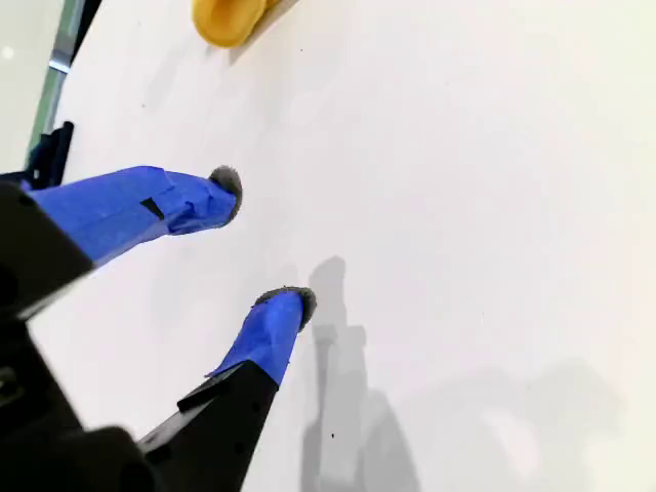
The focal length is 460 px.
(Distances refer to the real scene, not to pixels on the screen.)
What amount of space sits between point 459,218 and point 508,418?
0.180ft

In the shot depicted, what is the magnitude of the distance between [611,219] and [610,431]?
0.154 ft

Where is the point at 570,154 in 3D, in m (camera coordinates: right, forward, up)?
(0.060, 0.117, 0.023)

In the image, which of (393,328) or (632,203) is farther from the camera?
(393,328)

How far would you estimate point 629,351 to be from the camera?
10.1 centimetres

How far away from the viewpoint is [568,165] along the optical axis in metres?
0.117

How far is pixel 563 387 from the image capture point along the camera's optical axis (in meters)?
0.108

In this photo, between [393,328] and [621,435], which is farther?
[393,328]

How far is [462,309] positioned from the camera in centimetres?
13.0

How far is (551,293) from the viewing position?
11.4 cm

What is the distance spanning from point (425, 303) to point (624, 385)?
0.175 feet

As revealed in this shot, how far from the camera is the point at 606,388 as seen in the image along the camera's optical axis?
0.102 m

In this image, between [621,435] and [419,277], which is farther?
[419,277]

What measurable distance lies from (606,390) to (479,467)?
0.122 feet

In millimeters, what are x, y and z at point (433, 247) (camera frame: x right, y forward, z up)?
(31, 140, -1)

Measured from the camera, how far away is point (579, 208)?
11.3cm

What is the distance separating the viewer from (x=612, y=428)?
0.100m
